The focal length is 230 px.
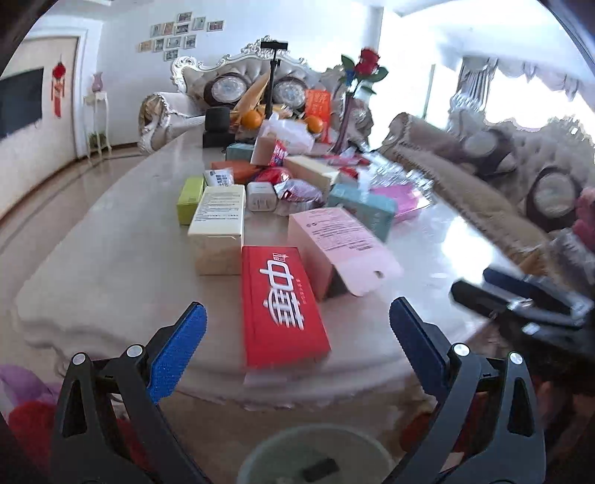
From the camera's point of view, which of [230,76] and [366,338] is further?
[230,76]

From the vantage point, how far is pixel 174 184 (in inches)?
13.93

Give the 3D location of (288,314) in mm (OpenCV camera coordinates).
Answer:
(-5, 43, 131)

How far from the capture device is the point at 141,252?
0.675 ft

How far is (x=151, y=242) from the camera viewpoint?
0.725ft

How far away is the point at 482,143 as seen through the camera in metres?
1.013

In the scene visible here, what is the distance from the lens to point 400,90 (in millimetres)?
2328

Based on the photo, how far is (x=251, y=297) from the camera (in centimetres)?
13.7

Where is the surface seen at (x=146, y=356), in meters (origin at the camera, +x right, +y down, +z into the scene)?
(-0.054, 0.041, 0.061)

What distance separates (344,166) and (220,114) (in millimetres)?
383

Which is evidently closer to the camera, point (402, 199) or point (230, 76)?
point (402, 199)

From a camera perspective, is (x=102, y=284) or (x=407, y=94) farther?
(x=407, y=94)

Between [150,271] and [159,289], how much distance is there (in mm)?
28

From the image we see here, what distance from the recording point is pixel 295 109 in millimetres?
1644

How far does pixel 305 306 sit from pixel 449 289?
0.617 feet

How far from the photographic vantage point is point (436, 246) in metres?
0.291

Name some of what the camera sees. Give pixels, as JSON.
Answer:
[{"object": "basket", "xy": [315, 455]}]

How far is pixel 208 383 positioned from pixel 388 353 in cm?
13.3
